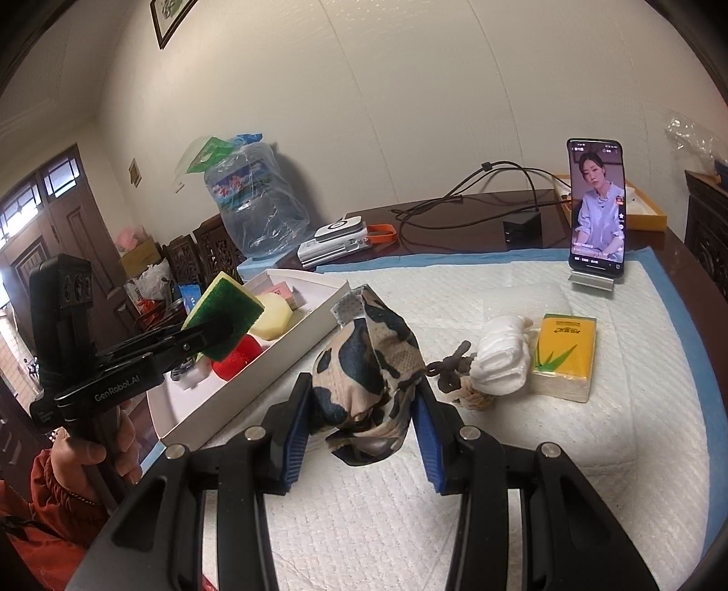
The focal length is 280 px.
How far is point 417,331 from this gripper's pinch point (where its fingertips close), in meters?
0.177

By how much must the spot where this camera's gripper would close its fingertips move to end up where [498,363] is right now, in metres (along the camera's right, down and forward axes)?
(0.091, 0.000, 0.040)

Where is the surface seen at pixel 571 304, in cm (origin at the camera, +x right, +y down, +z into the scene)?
(22.3, -0.3, 23.7)

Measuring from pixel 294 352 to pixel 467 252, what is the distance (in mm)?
289

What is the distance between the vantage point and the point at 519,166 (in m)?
0.570

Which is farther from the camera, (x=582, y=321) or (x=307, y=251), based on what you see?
(x=307, y=251)

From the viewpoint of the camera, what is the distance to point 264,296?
15.55 inches

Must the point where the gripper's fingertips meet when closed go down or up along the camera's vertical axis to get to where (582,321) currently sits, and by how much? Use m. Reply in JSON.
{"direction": "up", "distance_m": 0.025}

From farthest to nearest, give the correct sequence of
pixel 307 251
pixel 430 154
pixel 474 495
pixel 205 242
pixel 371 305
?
1. pixel 205 242
2. pixel 430 154
3. pixel 307 251
4. pixel 371 305
5. pixel 474 495

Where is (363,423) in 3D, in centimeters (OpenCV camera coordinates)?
(0.1, 4.2, 9.5)

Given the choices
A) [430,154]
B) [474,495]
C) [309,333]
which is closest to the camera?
[474,495]

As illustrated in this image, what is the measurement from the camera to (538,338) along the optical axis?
0.196m

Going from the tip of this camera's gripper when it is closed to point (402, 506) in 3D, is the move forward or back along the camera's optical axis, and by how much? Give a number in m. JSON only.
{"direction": "forward", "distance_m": 0.021}

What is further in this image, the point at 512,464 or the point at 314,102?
the point at 314,102

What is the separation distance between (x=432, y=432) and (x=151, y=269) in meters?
2.439

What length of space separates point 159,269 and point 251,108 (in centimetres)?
159.2

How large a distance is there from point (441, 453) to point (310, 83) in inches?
38.40

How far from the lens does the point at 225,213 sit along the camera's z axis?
0.840m

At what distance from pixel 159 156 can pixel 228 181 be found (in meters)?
1.173

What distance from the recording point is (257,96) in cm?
76.3

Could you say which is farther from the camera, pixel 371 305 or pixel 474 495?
pixel 371 305

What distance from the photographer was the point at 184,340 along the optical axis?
0.159 meters

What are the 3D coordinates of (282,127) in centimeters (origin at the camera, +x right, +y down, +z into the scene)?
(-27.7, -63.6, 81.6)

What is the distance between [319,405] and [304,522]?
13.4 cm

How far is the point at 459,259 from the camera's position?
39.0cm

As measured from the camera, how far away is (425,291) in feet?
1.173

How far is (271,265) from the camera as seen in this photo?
2.835 feet
